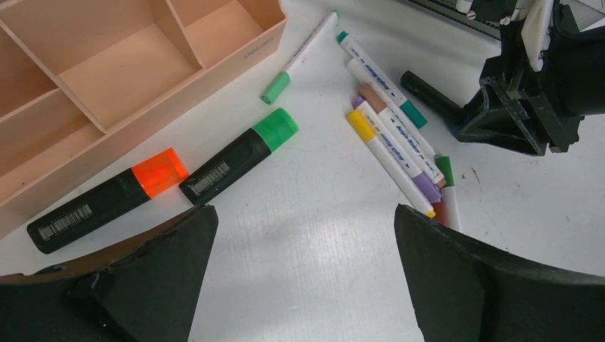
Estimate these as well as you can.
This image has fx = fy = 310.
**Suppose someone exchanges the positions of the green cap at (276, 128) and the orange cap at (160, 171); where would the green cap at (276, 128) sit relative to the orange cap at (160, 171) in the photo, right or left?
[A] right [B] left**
[B] left

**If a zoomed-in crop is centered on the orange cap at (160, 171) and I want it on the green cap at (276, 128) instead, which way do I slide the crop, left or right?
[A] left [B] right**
[B] right

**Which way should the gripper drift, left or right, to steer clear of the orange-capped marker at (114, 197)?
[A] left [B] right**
[B] right

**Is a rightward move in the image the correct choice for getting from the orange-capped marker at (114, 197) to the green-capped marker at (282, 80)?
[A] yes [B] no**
[A] yes

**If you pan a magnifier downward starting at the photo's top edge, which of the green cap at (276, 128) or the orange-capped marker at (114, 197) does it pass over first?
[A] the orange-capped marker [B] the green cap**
[B] the green cap

